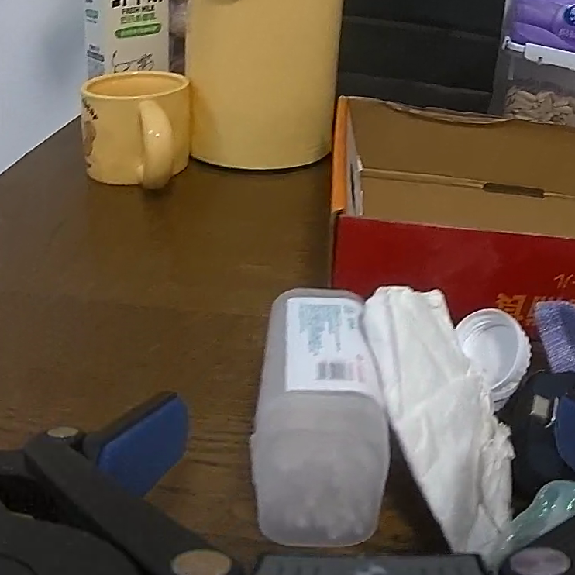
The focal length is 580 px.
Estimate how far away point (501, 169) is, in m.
0.512
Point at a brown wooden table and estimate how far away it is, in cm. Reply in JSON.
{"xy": [29, 294], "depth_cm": 31.0}
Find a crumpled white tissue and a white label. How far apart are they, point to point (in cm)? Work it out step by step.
Crumpled white tissue: at (439, 418), depth ≈ 20.0 cm
White label: at (322, 346), depth ≈ 20.4 cm
Difference across the image ≈ 4.9 cm
Depth difference = 20.4 − 20.0 = 0.4 cm
Straight-line distance = √(difference across the image² + depth difference²) = √(4.9² + 0.4²) = 4.9 cm
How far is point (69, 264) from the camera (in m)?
0.343
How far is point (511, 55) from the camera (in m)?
0.577
